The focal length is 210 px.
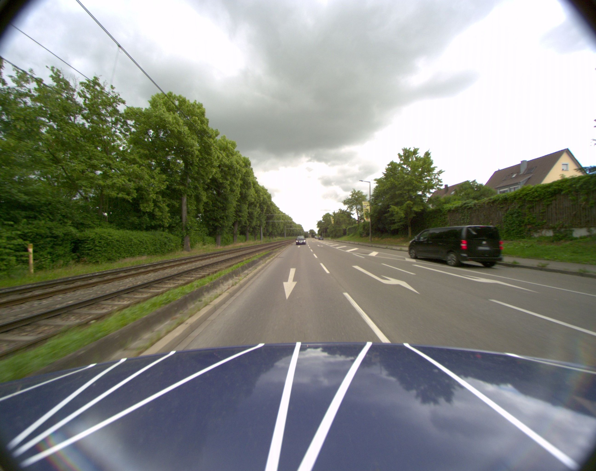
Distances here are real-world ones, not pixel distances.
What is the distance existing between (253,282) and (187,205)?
1798 cm

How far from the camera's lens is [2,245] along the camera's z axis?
8763 mm

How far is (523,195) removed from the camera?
13839 mm

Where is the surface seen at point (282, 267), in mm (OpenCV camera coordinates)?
(-937, 1599, 11438)

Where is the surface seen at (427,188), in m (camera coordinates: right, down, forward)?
(14.33, -5.48, 23.34)

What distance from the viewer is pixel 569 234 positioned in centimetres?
1177

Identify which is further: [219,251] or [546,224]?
[219,251]

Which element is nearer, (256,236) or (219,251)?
(219,251)

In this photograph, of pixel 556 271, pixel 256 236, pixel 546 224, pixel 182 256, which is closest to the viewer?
pixel 556 271

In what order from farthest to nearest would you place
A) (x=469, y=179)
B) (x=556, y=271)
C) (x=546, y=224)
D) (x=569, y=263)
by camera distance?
1. (x=469, y=179)
2. (x=546, y=224)
3. (x=569, y=263)
4. (x=556, y=271)

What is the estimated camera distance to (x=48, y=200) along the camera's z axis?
36.0 feet

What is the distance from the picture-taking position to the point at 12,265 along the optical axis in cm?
931

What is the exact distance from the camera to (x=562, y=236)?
39.6 ft

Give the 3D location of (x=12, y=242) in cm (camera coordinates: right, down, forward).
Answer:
(-1302, 22, 949)

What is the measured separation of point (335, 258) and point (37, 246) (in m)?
16.3

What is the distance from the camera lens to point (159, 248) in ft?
56.6

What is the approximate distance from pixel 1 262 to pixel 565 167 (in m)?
60.3

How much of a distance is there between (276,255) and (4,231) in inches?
549

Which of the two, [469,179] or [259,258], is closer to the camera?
[259,258]

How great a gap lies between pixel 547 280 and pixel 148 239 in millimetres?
22481

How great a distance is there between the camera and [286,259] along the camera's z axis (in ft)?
50.8

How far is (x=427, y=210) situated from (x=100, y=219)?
32.5 metres

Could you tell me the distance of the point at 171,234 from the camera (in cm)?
2073
